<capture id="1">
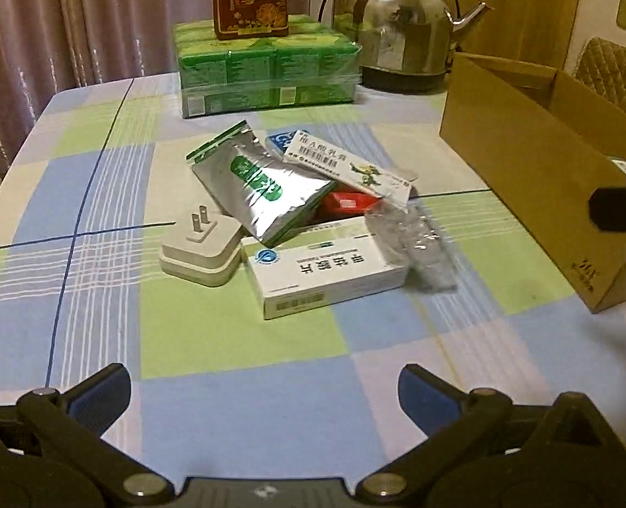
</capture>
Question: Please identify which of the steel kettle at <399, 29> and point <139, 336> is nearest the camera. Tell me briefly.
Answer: Point <139, 336> is closer.

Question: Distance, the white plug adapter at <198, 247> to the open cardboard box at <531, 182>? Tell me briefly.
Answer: 34.1 centimeters

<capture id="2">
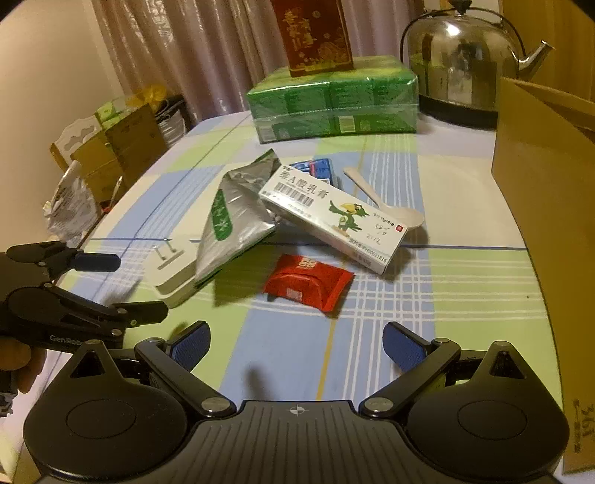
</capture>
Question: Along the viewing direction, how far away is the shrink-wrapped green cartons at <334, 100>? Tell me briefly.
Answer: It's 36.2 centimeters away.

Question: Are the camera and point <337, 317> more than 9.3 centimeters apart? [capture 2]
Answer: Yes

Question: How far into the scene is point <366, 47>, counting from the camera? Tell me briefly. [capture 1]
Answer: Close to 63.1 centimeters.

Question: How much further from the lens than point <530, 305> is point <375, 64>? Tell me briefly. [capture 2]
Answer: Point <375, 64> sits 23.3 centimeters further back.

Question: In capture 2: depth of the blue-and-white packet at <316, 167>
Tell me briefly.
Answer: 29.3 centimeters or so.

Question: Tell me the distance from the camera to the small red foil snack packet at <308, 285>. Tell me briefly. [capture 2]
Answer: The depth is 20.7 centimeters.

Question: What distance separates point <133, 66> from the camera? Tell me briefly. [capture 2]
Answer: Around 123.3 centimeters.

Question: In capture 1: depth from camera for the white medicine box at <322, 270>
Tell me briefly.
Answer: Somewhere near 30.9 centimeters.

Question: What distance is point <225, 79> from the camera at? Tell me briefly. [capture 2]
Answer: Depth: 122.7 centimeters.

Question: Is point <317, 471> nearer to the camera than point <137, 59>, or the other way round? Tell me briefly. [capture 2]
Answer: Point <317, 471> is nearer.

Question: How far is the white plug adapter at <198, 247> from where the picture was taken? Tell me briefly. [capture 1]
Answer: 31.5 centimeters or so.

